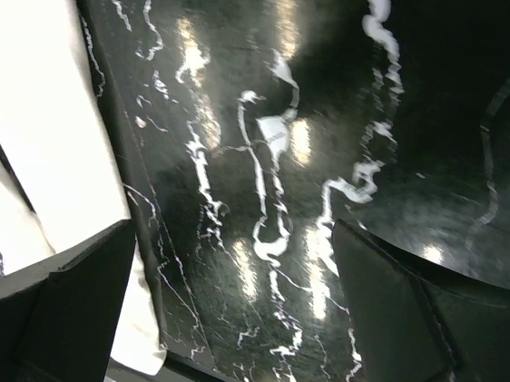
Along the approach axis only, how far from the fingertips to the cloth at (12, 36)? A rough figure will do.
0.11 metres.
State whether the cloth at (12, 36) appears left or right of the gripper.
Left.
